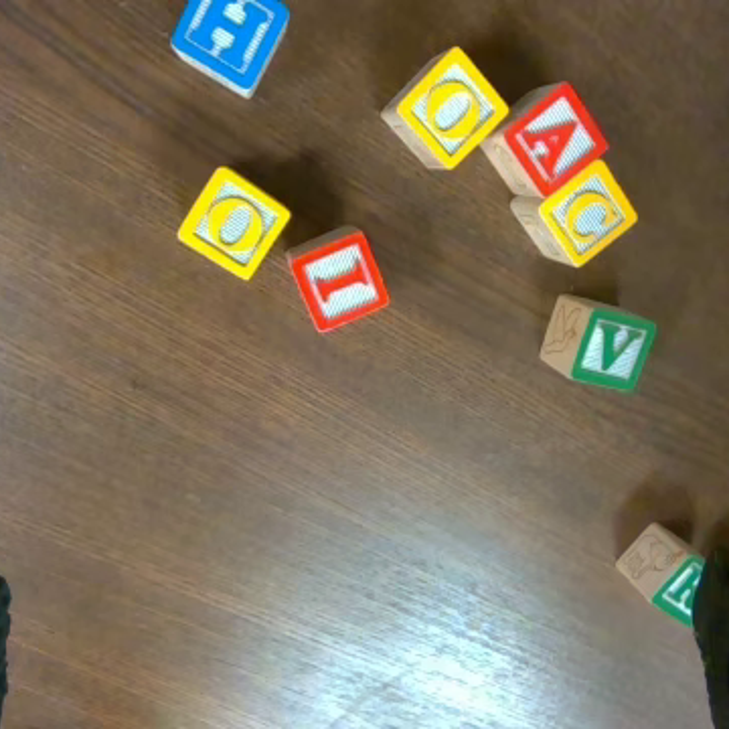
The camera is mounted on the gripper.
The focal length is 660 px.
- What lateral offset separates the green-faced cube from the gripper's fingertips? In millimeters, please. Tell me briefly.
- 166 mm to the right or so.
- How much farther forward along the tool axis is the green-faced cube than the fingertips? In millimeters, please. Tell me briefly.
- Around 171 mm to go.
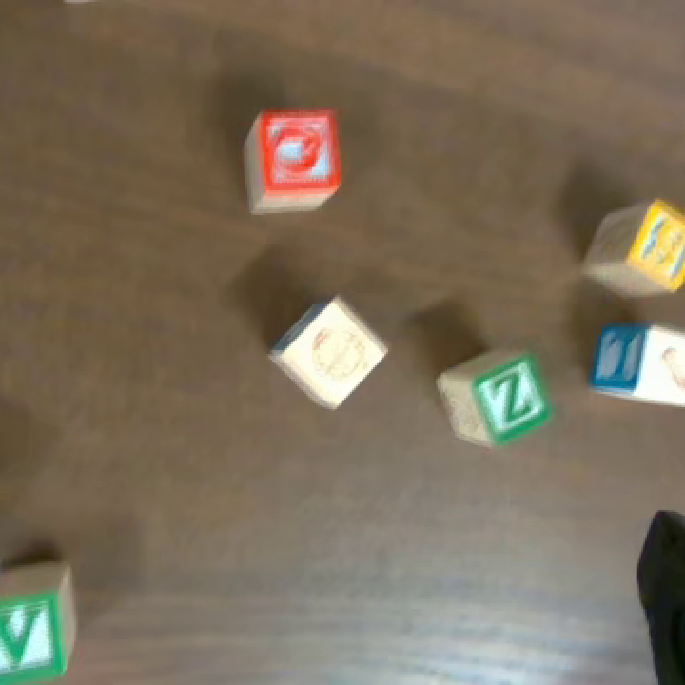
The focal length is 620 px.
- What lateral offset separates the plain cube located at (328, 352) from the gripper's fingertips? In millimeters, please. Tell me briefly.
- 12 mm to the right or so.
- How much farther forward along the tool axis is the red cube located at (295, 156) than the fingertips? In millimeters, please. Tell me briefly.
- Around 175 mm to go.
